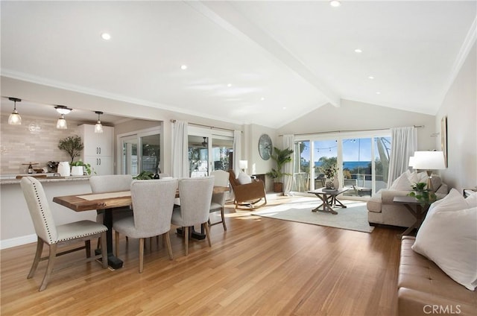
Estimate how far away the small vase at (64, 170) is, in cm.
402.0
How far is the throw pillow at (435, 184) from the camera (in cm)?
393.8
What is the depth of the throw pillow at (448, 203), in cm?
194.0
